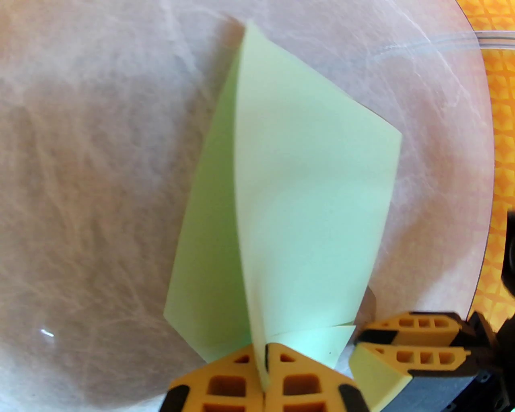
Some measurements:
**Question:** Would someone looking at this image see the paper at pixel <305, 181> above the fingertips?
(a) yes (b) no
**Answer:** (a)

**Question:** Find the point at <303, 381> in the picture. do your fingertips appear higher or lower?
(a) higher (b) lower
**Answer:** (a)

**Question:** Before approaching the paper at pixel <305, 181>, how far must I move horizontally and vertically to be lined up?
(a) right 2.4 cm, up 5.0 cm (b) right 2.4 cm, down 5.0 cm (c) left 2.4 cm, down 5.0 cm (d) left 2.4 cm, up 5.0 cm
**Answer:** (a)

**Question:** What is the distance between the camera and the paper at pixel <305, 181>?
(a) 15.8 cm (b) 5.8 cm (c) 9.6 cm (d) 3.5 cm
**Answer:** (c)

